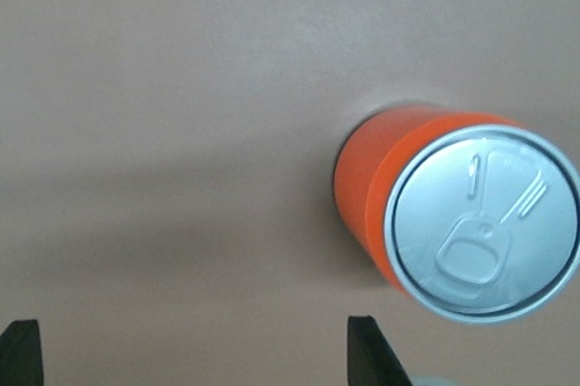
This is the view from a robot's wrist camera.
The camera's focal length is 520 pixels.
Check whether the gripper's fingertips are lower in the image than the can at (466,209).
Yes.

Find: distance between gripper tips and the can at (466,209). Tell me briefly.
Estimated at 0.326 m.

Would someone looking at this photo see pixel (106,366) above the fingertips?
No.

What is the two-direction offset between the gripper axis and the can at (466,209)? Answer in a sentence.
Move 0.205 m right and 0.029 m down.

